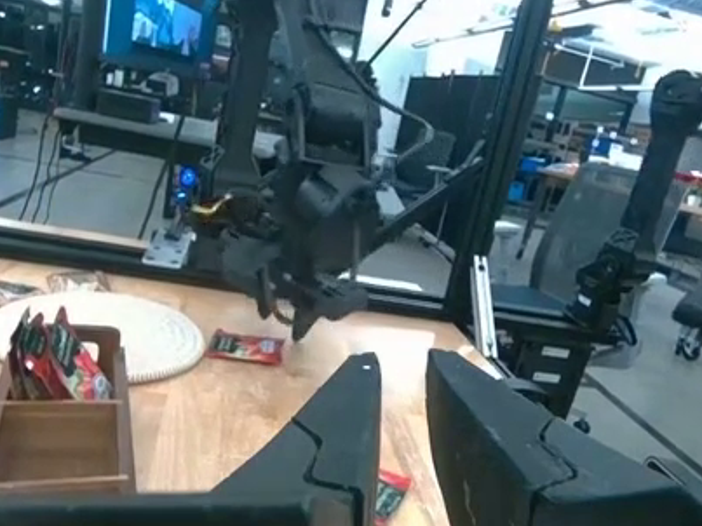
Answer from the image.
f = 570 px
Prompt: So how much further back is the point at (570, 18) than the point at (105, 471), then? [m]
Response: The point at (570, 18) is more remote from the camera than the point at (105, 471) by 4.276 metres.

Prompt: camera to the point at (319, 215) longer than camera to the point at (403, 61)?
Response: No

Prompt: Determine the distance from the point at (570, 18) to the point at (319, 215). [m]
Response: The vector from the point at (570, 18) to the point at (319, 215) has a length of 4.897 metres.

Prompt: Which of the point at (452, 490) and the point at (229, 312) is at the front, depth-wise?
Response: Comparing the point at (452, 490) and the point at (229, 312), the smaller distance from the camera belongs to the point at (452, 490).

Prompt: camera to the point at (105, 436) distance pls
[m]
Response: From where the picture was taken, the point at (105, 436) is about 0.353 metres away.

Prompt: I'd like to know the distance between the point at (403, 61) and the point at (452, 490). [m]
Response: The direct distance between the point at (403, 61) and the point at (452, 490) works out to 4.845 metres.

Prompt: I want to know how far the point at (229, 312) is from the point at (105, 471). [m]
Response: The distance from the point at (229, 312) to the point at (105, 471) is 0.360 metres.

